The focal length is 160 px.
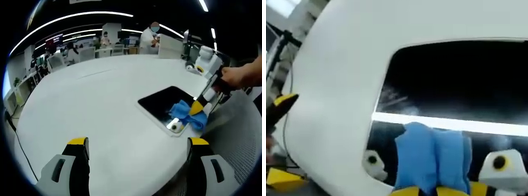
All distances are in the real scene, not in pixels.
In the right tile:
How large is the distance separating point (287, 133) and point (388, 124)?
0.384m

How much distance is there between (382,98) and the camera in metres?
0.193

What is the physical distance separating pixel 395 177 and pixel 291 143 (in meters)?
0.342

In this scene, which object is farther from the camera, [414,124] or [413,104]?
[413,104]

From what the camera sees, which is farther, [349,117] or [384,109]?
[349,117]

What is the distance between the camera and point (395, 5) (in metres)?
0.279

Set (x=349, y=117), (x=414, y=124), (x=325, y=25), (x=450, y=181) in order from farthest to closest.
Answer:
(x=325, y=25) > (x=349, y=117) > (x=414, y=124) > (x=450, y=181)

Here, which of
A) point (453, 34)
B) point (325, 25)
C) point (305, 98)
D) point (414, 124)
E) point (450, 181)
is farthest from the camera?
point (325, 25)

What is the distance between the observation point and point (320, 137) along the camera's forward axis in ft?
0.851

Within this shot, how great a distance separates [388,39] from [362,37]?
3.11 inches

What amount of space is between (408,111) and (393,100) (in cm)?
2.6

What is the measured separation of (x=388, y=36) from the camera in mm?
246

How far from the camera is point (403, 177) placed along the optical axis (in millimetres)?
109

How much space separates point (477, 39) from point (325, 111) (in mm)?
263

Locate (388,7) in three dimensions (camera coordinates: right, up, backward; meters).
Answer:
(-0.022, 0.182, -0.293)

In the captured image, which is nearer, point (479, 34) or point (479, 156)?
point (479, 156)

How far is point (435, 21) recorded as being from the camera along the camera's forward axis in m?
0.203

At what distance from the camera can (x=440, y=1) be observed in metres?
0.216

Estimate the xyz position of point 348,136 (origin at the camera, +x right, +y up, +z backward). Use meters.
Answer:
(-0.068, -0.052, -0.215)

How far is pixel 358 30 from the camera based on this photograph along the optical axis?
321mm

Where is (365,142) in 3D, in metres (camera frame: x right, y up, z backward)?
(-0.038, -0.051, -0.185)

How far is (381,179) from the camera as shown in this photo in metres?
0.155

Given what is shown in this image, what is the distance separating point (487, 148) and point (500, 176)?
25mm
